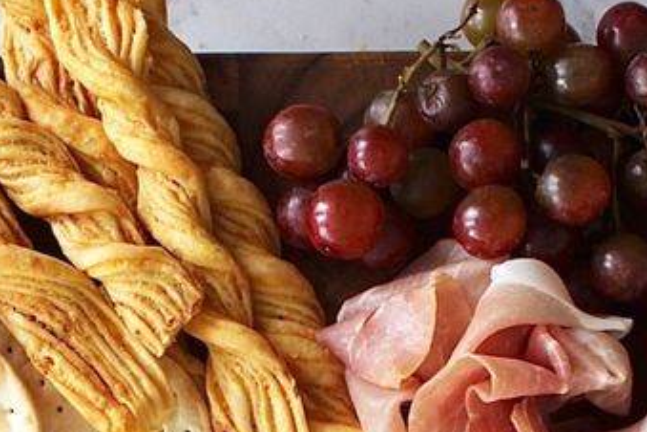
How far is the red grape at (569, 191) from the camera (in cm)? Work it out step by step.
Endpoints: (535, 191), (612, 191)
Actual size ~ 2.0 cm
Apparent size = 612 - 535 = 77 px
Focal length ~ 2330 px
Depth = focal length * actual size / apparent size = 2330 * 2.0 / 77 = 60.5 cm
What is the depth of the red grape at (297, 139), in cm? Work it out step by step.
Endpoints: (261, 143), (342, 143)
Actual size ~ 2.2 cm
Apparent size = 342 - 261 = 81 px
Depth = focal length * actual size / apparent size = 2330 * 2.2 / 81 = 63.3 cm
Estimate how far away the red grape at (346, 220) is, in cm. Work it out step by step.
Endpoints: (346, 177), (346, 262)
Actual size ~ 2.2 cm
Apparent size = 262 - 177 = 85 px
Depth = focal length * actual size / apparent size = 2330 * 2.2 / 85 = 60.3 cm
